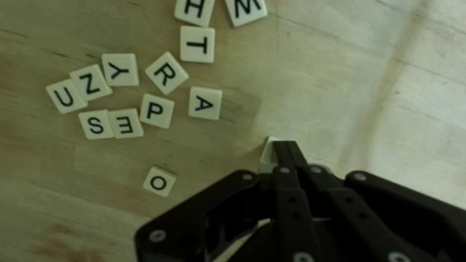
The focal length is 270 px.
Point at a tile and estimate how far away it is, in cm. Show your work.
Position in the image: (165, 72)
Edges: (156, 60), (177, 86)
Size in the image = sqrt((177 - 156)^2 + (86 - 60)^2) = 33 px
Real size ≈ 1.9 cm
Depth = focal length * real size / size in the image = 270 * 1.9 / 33 = 15.5 cm
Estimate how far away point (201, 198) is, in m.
0.105
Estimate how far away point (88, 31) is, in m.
0.152
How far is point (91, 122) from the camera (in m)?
0.170
